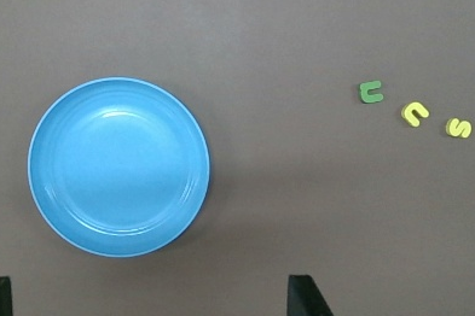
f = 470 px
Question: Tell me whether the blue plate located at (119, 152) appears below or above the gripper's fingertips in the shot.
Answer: above

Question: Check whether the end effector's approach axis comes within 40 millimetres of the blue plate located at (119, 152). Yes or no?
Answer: no

